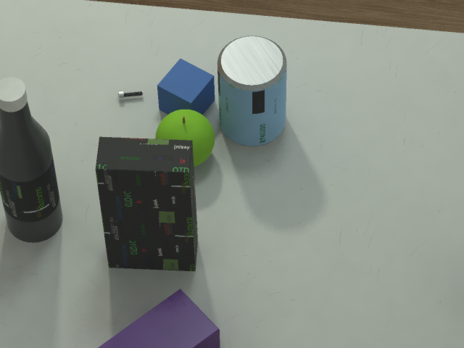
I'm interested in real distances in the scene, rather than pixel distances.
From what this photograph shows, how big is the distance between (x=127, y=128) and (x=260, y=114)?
16.3 cm

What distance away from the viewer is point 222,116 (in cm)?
197.9

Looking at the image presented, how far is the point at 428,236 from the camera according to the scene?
1925 millimetres

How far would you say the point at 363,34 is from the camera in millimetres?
2082

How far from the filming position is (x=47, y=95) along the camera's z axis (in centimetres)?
203.9

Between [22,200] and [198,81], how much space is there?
10.07 inches

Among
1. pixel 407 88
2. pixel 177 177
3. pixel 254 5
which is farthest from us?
pixel 254 5

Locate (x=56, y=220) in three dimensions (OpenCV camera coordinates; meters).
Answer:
(-0.186, 0.050, 1.921)

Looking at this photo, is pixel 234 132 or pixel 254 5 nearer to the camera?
pixel 234 132

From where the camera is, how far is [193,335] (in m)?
1.807

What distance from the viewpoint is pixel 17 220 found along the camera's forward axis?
74.67 inches

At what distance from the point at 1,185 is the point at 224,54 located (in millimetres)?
277

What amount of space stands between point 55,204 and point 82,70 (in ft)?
0.720

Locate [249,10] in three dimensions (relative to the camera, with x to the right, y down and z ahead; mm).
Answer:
(29, -267, 2956)

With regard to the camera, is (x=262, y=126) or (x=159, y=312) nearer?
(x=159, y=312)

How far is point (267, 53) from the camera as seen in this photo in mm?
1929

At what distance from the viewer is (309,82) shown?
2044 millimetres

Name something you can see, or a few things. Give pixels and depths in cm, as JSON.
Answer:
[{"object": "bottle", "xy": [26, 168], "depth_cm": 181.5}, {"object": "box", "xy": [148, 203], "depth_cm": 180.1}]
